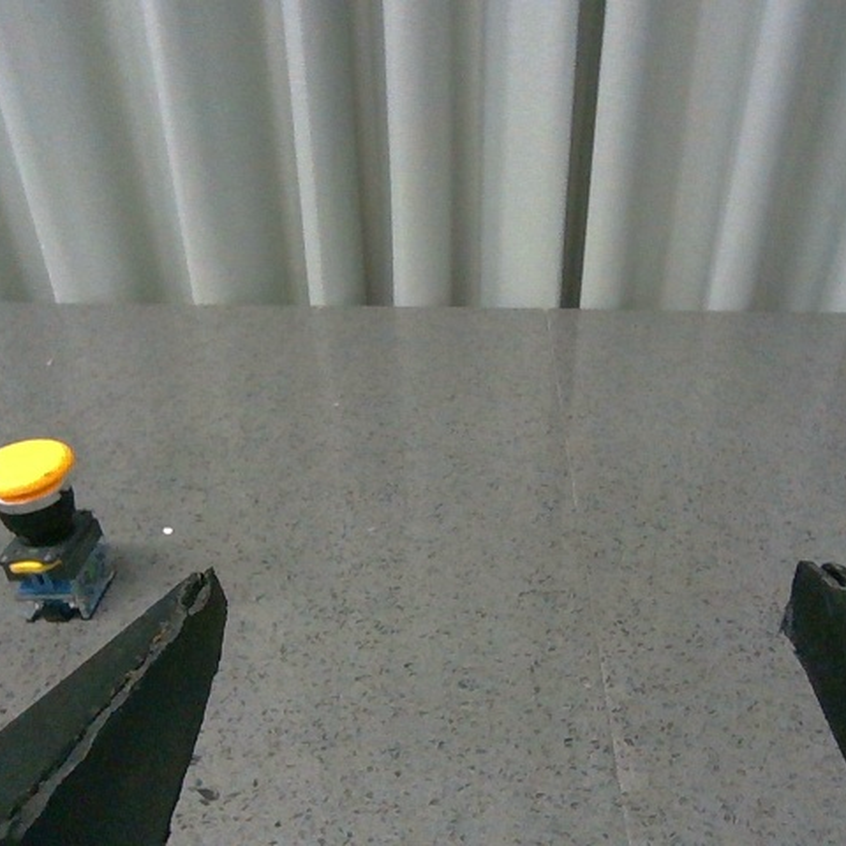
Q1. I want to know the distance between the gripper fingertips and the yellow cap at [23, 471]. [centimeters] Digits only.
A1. 24.9

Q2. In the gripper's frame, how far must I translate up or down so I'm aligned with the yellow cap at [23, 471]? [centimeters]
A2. down: 8.5

